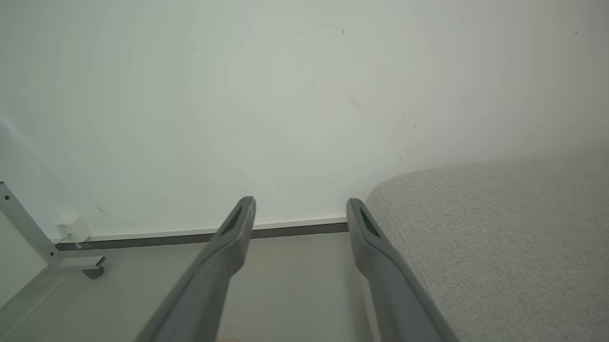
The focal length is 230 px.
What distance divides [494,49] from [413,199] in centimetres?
47.3

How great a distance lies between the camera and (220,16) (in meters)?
0.52

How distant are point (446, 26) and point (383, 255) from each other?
25.90 inches

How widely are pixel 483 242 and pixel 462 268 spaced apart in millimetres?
43

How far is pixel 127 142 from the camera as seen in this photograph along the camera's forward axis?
68.5 cm

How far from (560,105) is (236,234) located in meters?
0.90

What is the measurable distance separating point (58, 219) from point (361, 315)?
1130mm

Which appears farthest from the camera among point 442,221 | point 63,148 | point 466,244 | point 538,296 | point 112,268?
point 112,268

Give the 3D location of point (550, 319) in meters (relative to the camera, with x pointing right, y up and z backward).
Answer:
(0.211, -0.112, -0.185)

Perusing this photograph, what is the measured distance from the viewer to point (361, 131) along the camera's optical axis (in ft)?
2.11

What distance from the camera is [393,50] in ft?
1.78

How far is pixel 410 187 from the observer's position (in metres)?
0.40

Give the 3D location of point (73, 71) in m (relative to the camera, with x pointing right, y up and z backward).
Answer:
(-0.615, 0.315, -0.589)

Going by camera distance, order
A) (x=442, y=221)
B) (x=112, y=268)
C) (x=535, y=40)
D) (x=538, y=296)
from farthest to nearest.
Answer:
(x=112, y=268)
(x=535, y=40)
(x=442, y=221)
(x=538, y=296)

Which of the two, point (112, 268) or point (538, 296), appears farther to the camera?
point (112, 268)

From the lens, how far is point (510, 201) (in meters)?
0.30

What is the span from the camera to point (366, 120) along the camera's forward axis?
2.062 feet

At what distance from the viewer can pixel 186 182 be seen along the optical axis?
74.8 cm

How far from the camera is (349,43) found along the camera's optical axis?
54.2 cm

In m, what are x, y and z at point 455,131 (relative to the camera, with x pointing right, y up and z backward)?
(0.418, 0.160, -0.634)

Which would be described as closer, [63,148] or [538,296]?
[538,296]

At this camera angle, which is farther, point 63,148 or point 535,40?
point 63,148

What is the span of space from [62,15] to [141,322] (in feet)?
2.61
